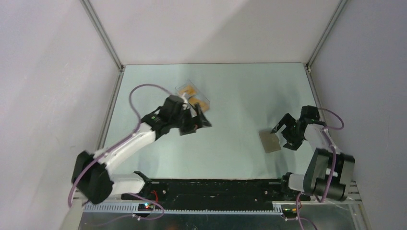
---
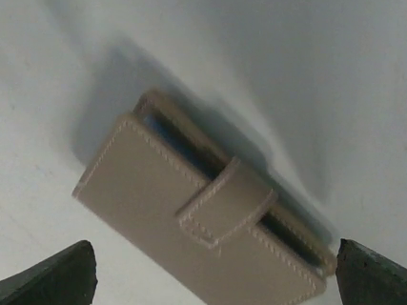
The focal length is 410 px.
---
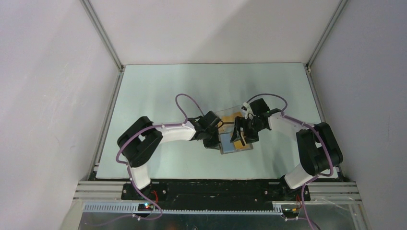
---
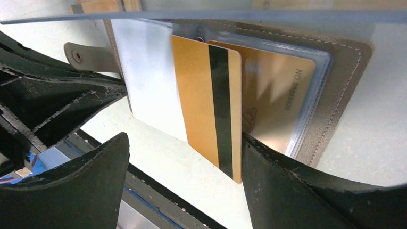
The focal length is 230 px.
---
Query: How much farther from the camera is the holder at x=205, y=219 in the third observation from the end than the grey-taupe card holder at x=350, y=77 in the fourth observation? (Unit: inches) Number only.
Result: 2.3
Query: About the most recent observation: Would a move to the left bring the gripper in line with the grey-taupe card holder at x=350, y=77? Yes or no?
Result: No.
